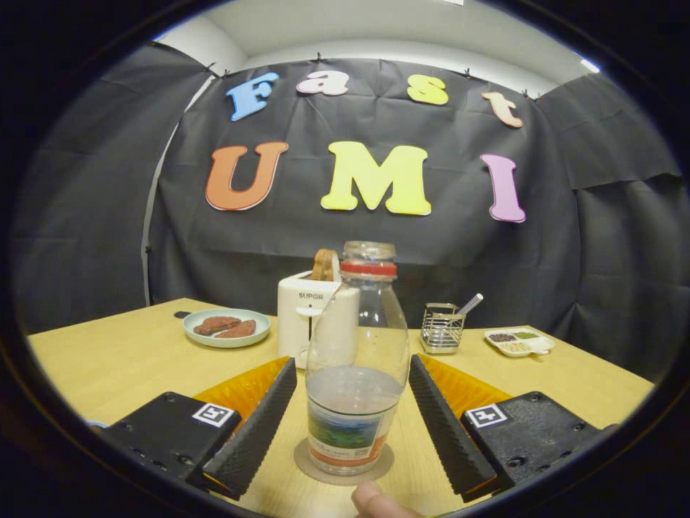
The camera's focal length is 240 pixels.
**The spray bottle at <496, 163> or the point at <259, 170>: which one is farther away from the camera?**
No spray bottle in view.

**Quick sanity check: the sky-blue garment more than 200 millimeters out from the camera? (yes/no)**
Sky-blue garment not visible.

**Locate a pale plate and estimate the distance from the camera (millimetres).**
<196, 332>, 390 millimeters

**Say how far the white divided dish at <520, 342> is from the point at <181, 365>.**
664 millimeters.

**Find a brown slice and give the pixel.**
<324, 265>

